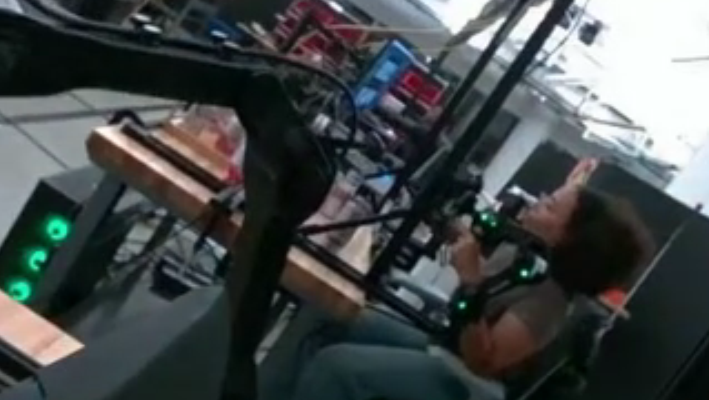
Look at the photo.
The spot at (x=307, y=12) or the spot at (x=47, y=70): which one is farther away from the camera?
the spot at (x=307, y=12)

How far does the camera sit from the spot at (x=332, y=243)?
approx. 2.05 metres

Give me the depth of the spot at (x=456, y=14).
approx. 5.20 metres

